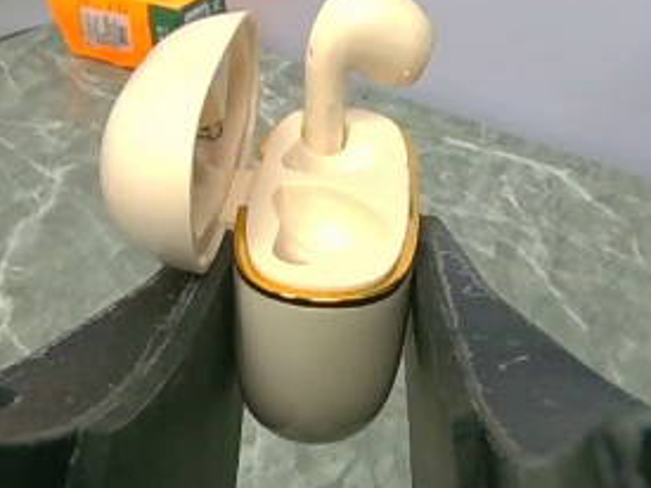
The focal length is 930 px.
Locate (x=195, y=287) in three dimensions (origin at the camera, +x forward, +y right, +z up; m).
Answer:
(0.111, -0.015, -0.005)

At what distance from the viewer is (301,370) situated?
0.114 m

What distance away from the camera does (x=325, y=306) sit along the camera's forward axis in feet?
0.352

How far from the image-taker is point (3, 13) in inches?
33.11

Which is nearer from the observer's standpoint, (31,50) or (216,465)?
(216,465)

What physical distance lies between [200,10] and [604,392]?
72.1 cm

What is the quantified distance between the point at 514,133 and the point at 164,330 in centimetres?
72.0

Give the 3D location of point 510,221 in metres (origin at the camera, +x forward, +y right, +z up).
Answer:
(0.635, 0.127, 0.016)

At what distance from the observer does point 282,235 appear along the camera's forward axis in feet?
0.388

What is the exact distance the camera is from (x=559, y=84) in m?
0.740

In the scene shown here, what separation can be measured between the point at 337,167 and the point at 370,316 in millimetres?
29

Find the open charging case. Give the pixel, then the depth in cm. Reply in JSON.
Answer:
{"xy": [323, 368], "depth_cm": 11.3}

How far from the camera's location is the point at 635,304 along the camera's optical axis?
570mm

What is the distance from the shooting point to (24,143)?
691 millimetres

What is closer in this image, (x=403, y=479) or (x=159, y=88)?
(x=159, y=88)

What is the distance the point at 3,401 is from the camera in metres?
0.078

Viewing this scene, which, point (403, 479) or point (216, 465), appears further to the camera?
point (403, 479)

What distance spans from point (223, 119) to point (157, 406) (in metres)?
0.057
